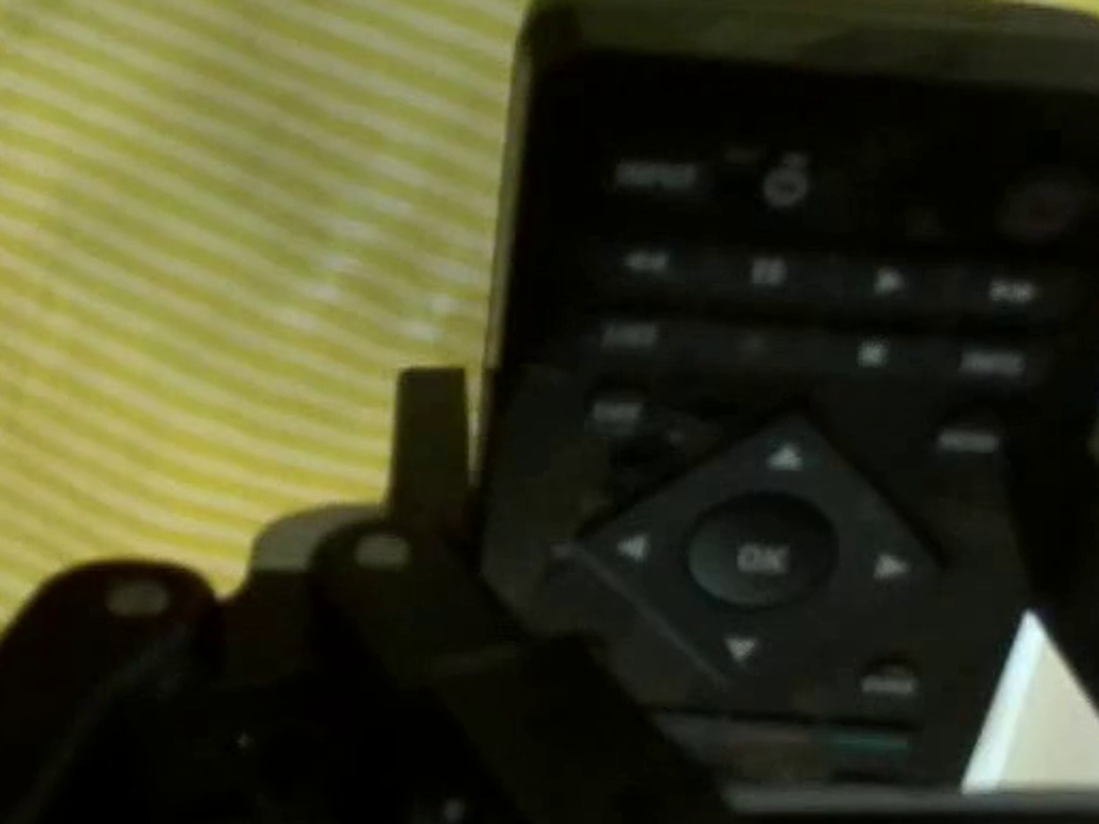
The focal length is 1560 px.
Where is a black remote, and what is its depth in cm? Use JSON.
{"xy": [848, 177], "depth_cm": 13.0}
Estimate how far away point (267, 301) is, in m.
0.347
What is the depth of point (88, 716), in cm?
10.2
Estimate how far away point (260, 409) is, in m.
0.356
